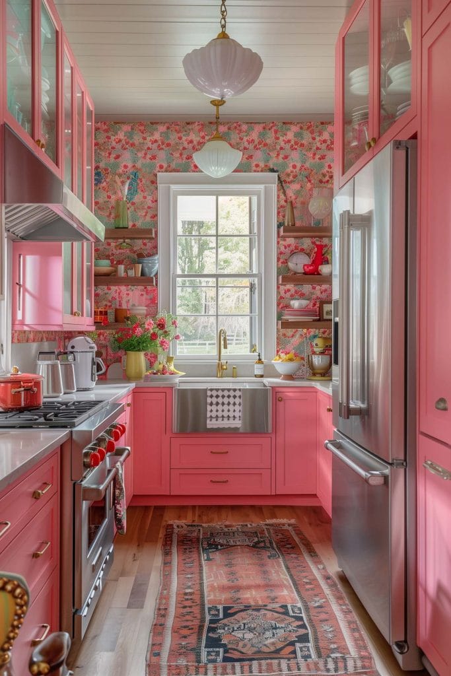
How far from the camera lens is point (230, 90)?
8.88 feet

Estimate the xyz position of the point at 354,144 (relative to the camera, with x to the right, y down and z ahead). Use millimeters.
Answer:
(605, -903, 2547)

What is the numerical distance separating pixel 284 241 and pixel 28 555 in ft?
11.1

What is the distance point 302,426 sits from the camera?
3.79 metres

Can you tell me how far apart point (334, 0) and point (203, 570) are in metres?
3.01

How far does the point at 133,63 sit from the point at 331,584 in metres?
3.26

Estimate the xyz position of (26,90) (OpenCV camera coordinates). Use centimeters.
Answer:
(-83, -102, 225)

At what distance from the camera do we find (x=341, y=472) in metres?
2.54

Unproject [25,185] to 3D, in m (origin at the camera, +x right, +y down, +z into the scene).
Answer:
(-0.75, -0.58, 2.05)

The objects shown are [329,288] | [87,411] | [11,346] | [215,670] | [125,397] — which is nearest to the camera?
[215,670]

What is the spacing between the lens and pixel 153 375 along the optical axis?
13.3 ft

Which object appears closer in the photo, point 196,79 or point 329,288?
point 196,79

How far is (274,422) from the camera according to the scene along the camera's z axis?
12.4 feet

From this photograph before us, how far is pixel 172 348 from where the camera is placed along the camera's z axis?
14.6 ft

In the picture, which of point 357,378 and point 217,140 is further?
point 217,140

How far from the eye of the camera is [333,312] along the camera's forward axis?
285 cm

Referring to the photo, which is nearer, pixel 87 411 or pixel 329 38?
pixel 87 411

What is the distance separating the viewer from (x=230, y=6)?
113 inches

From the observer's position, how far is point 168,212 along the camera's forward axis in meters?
4.43

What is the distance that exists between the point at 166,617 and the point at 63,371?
55.8 inches

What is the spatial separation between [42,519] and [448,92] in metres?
1.79

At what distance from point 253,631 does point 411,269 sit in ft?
5.03

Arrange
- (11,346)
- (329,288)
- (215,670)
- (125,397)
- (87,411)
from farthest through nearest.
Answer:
1. (329,288)
2. (125,397)
3. (11,346)
4. (87,411)
5. (215,670)
